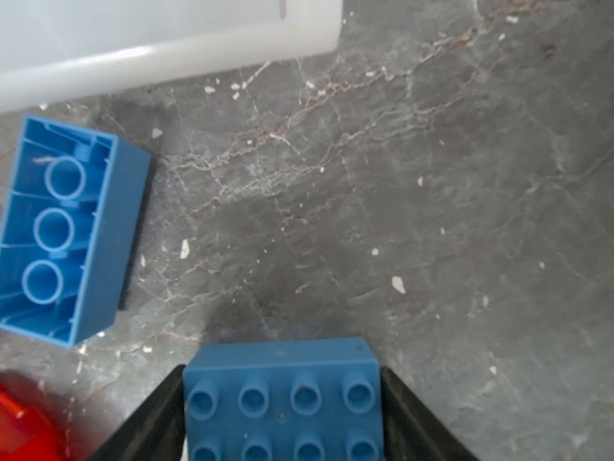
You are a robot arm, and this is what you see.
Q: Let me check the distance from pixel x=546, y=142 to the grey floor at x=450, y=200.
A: 4.1 cm.
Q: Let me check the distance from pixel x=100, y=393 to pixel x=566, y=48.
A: 22.1 cm.
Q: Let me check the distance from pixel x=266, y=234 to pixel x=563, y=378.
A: 12.4 cm.
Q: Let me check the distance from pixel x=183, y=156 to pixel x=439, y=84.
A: 10.3 cm.
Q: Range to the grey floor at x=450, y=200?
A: 10.5 cm.
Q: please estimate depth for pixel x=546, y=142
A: 10.6 cm.
